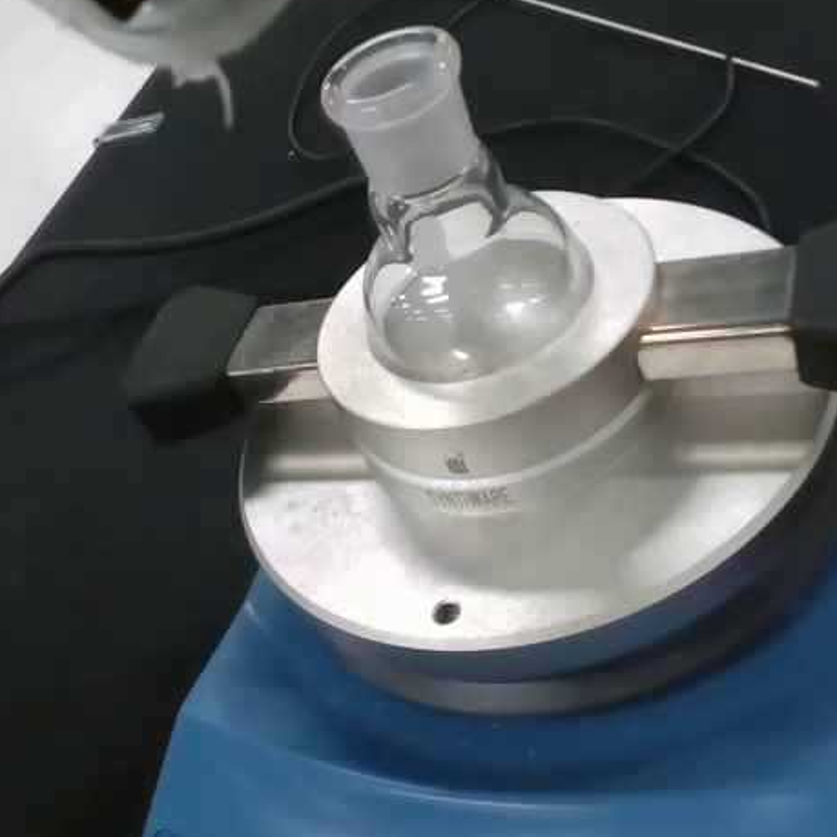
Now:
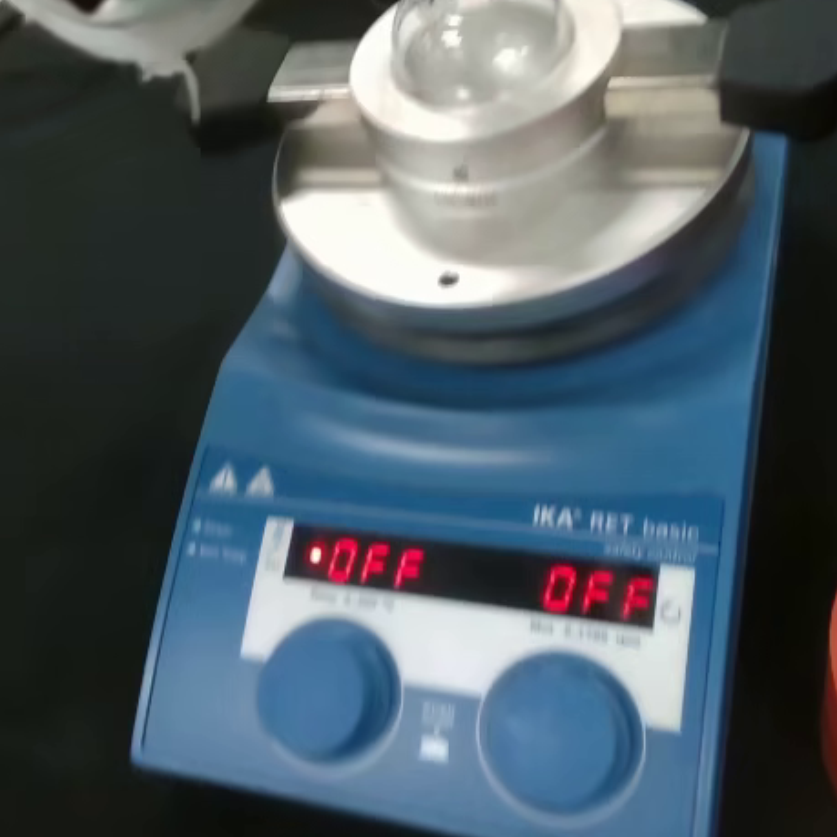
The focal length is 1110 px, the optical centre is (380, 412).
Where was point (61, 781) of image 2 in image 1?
out of view
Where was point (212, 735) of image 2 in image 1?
out of view
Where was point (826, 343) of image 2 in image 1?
out of view
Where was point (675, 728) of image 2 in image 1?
out of view
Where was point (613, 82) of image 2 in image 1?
[649, 337]
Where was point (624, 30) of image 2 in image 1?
[658, 267]
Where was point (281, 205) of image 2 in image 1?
[246, 506]
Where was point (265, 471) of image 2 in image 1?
out of view
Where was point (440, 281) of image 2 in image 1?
[436, 614]
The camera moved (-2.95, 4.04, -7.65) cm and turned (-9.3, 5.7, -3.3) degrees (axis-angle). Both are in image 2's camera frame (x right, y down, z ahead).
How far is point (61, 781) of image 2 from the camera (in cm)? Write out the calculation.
Match in image 1: out of view, so can't triangulate
Estimated depth ≈ 34.4 cm
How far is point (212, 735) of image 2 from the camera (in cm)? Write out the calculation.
Match in image 1: out of view, so can't triangulate
Estimated depth ≈ 30.8 cm
